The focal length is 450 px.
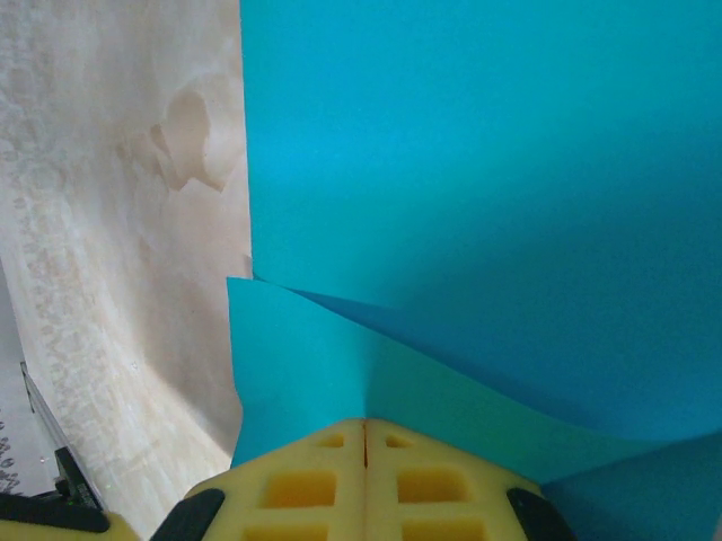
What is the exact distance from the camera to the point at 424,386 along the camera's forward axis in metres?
0.080

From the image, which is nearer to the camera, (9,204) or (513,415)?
(513,415)

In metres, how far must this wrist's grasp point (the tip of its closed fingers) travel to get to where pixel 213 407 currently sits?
0.080

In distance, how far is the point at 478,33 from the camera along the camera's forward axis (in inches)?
2.39

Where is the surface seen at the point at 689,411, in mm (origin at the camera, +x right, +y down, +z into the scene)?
(39, 16, 52)

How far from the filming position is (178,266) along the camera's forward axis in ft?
0.490

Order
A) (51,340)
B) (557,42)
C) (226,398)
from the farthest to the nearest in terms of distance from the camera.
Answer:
(51,340) > (226,398) > (557,42)

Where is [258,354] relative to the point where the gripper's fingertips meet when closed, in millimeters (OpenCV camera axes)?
(-28, -14, 27)

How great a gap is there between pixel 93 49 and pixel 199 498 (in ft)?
0.570

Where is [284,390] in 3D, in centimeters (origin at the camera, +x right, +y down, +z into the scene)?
(-2.0, 3.0, 11.4)

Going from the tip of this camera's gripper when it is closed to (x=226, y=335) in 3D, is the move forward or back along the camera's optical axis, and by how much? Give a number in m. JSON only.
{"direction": "forward", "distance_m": 0.041}

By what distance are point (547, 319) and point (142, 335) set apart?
0.180 metres

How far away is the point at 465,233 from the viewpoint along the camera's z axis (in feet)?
0.225

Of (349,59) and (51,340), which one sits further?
(51,340)

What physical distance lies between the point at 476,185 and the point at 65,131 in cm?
22.5

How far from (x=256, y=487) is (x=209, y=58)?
0.099 metres

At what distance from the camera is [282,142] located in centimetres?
9.5

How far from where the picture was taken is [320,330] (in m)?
0.098

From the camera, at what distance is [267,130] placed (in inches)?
3.86

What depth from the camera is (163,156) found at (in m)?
0.140

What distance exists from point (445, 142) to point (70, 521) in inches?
4.88

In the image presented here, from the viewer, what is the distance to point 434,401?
0.261 feet

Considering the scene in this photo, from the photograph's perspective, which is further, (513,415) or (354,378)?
(354,378)

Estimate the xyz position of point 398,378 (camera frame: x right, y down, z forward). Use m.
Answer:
(0.007, 0.020, 0.084)

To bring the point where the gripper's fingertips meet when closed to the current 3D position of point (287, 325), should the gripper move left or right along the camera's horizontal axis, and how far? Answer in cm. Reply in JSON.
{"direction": "left", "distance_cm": 1.9}

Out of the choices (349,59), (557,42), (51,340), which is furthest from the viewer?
(51,340)

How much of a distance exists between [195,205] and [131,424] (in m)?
0.168
